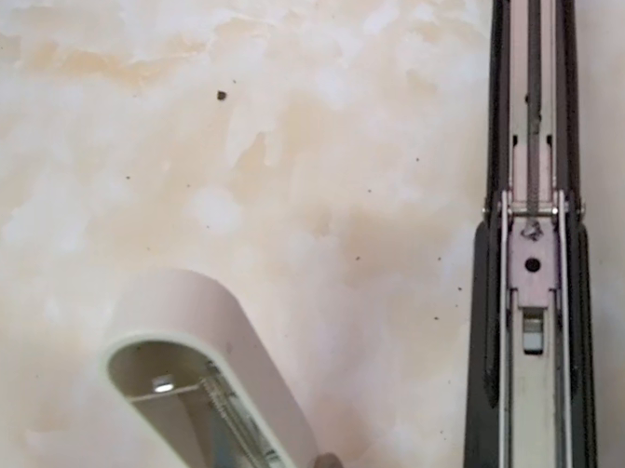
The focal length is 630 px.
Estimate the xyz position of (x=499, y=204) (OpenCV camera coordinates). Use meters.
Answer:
(0.046, -0.007, 0.149)

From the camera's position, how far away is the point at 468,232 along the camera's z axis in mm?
178

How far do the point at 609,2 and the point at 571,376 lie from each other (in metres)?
0.125

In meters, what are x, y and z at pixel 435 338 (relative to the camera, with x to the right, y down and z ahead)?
(0.034, 0.027, 0.169)

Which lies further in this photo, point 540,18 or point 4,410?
point 4,410

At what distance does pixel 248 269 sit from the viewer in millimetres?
197

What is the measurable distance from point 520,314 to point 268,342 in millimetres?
77

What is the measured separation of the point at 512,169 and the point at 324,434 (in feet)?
0.270

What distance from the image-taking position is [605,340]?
0.153 meters

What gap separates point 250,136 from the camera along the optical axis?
0.703 feet

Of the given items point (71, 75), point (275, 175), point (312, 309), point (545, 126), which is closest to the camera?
point (545, 126)

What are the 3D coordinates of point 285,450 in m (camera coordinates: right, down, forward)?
(-0.005, 0.042, 0.131)

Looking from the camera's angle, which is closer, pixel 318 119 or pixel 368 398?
pixel 368 398

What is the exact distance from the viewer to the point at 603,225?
6.50 inches

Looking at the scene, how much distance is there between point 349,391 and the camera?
0.564 feet

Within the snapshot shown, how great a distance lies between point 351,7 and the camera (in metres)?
0.222

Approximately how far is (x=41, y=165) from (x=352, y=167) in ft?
0.329

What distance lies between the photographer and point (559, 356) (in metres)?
0.131

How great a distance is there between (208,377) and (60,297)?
0.109 metres

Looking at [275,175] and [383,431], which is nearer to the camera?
[383,431]

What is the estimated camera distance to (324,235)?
0.193 m

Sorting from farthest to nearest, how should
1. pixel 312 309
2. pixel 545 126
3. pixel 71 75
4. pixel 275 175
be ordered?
pixel 71 75, pixel 275 175, pixel 312 309, pixel 545 126

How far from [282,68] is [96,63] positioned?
0.064 metres
